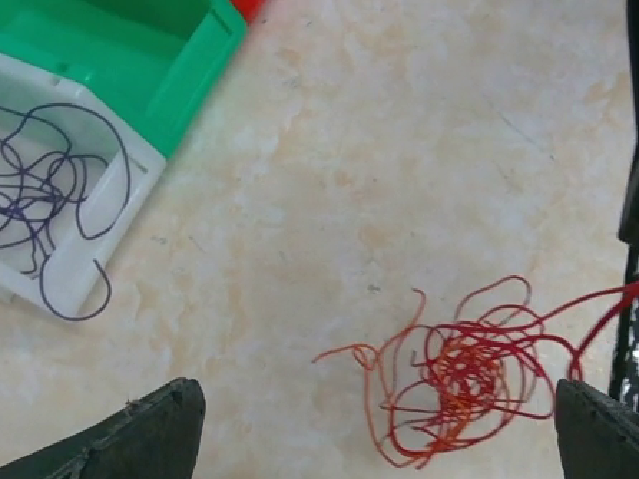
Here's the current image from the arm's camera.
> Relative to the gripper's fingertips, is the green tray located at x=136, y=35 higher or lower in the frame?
Higher.
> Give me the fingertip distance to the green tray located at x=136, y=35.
42.6cm.
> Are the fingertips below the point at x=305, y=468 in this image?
No.
